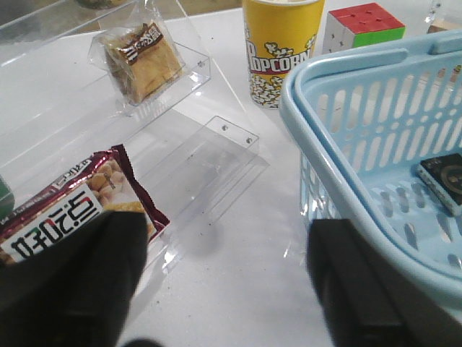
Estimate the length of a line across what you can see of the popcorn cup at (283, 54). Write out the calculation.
Actual size ≈ 9.3 cm
Opposite edges: (247, 54), (312, 54)
Size in the image = 312 − 247 = 65 px
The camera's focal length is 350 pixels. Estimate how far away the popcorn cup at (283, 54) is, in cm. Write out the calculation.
Depth = focal length × actual size / size in the image = 350 × 9.3 / 65 = 50.1 cm
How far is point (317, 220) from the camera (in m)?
0.109
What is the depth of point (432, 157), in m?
0.457
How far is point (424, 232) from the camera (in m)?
0.402
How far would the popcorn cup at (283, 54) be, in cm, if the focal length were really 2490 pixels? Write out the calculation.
Depth = focal length × actual size / size in the image = 2490 × 9.3 / 65 = 356.3 cm
